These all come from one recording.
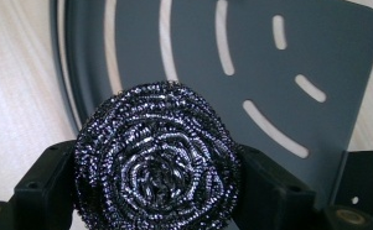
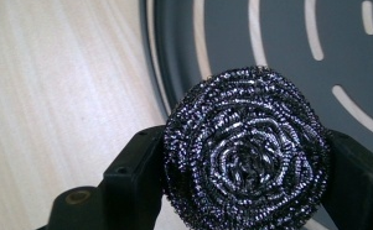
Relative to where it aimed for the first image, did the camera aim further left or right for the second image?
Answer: left
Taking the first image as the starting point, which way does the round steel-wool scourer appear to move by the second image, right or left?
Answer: right
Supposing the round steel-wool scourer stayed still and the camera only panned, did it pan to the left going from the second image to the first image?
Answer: no
